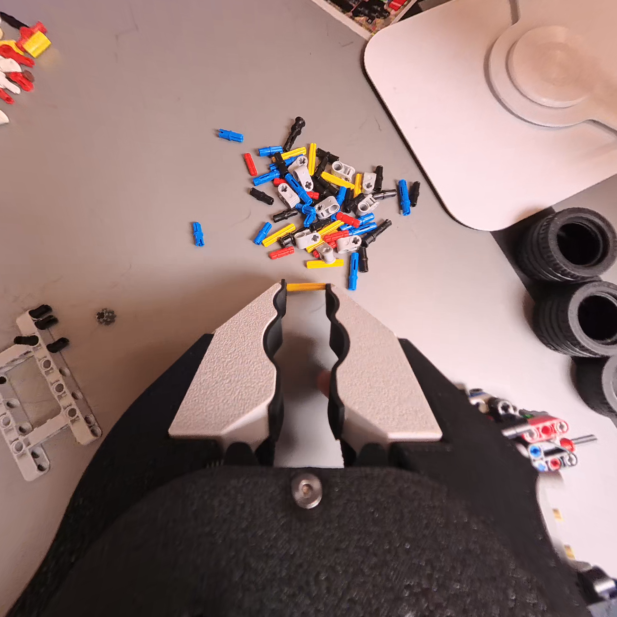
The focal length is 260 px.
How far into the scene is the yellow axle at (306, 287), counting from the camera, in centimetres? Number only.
15.4
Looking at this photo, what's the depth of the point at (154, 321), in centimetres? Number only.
16.2
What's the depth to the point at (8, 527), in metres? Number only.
0.144
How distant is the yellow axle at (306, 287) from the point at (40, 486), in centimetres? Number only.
18.9
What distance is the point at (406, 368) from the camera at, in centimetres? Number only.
8.1
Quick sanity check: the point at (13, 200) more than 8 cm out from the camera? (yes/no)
yes
